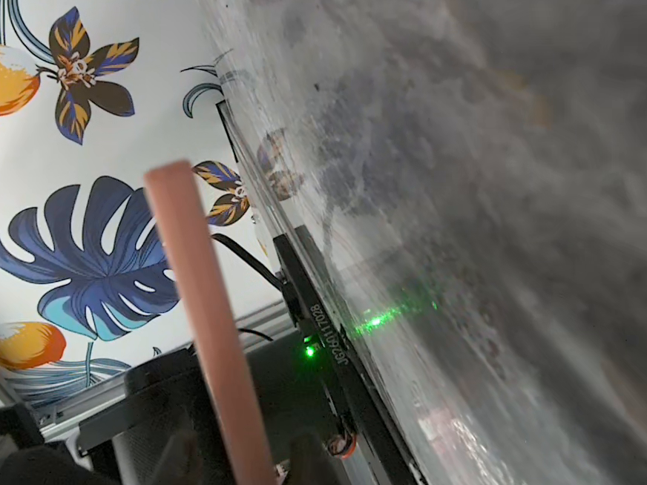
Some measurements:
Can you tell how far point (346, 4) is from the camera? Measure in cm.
~10.0 cm
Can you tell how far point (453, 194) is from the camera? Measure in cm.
~9.1 cm
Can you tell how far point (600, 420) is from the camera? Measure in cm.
~7.9 cm
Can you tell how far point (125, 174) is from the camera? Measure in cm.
~50.7 cm
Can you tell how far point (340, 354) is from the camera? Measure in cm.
~30.1 cm
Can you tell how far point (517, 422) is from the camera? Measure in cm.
~10.9 cm
